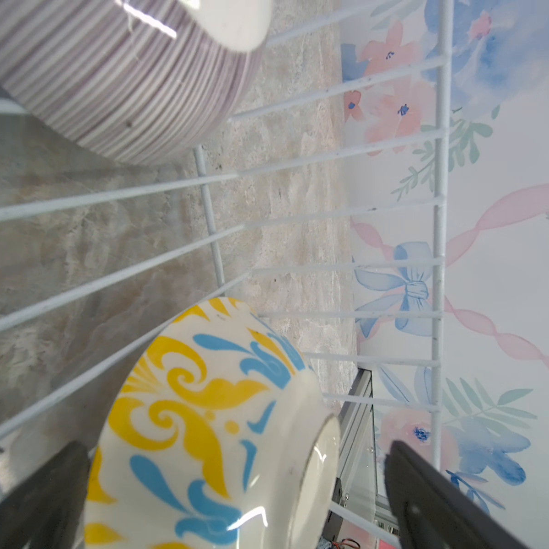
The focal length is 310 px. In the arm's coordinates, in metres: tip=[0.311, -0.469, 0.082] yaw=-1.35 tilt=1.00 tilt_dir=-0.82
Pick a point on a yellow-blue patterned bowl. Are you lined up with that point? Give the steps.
Yellow-blue patterned bowl: at (214, 467)
Where the gripper would land if it went straight down: (234, 459)
Gap right in the picture ≈ -0.009 m
Gap up in the picture ≈ 0.002 m
Picture right, in the arm's axes = (cos(yaw), sin(yaw)) = (cos(-1.35), sin(-1.35)) = (0.219, -0.976)
Picture up, in the arm's axes = (-sin(yaw), cos(yaw)) = (0.976, 0.219)
Move = gap right * picture right + gap up * picture up = -0.009 * (0.219, -0.976) + 0.002 * (0.976, 0.219) = (0.000, 0.009) m
New position = tip + move = (0.311, -0.469) + (0.000, 0.009) = (0.311, -0.460) m
Length of the move = sqrt(0.000^2 + 0.009^2) = 0.009 m
Lined up (within 0.02 m)? 0.009 < 0.02, so yes
